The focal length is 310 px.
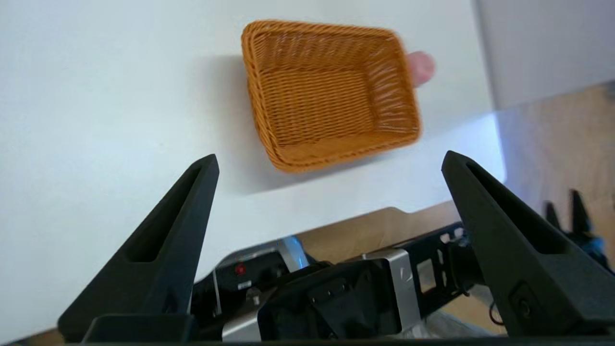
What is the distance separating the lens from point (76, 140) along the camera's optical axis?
348 mm

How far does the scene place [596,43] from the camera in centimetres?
73.8

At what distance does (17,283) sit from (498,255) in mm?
425

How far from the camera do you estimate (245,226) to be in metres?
0.444

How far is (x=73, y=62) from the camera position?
353 millimetres

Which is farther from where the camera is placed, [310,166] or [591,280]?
[310,166]

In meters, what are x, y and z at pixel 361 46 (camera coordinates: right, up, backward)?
(0.081, 0.215, -0.508)

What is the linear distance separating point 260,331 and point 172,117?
305 mm

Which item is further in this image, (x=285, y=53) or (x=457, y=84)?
(x=457, y=84)

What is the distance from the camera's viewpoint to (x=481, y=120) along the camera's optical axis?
81.4cm

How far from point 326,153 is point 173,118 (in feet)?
0.686

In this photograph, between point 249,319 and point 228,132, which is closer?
point 249,319

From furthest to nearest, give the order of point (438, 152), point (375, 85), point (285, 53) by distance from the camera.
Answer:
1. point (438, 152)
2. point (375, 85)
3. point (285, 53)

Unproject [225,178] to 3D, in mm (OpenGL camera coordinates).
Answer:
(-122, -1, -436)

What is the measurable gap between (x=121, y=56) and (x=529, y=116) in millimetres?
1894

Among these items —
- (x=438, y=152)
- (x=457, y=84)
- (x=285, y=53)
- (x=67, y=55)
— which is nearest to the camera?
(x=67, y=55)

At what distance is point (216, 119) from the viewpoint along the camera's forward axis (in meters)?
0.438

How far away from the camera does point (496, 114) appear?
2.943ft

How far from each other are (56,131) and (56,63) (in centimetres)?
7.8

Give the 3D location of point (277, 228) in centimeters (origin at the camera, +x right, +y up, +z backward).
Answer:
(-5.2, -7.8, -47.1)

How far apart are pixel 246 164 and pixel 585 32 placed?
87.9 centimetres

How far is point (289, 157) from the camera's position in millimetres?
413

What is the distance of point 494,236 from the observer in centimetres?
9.3
